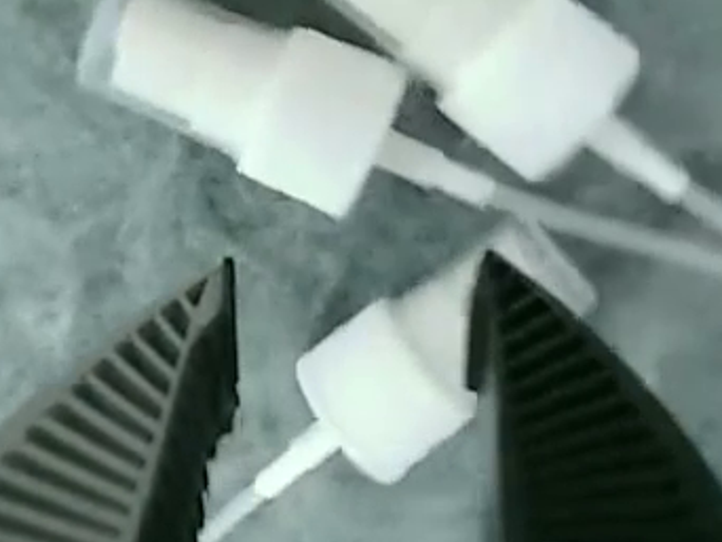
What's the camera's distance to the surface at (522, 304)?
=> Approximately 121 mm
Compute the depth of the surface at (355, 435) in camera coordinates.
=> Approximately 142 mm
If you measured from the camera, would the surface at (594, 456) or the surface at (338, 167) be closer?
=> The surface at (594, 456)
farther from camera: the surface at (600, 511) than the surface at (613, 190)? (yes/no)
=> No
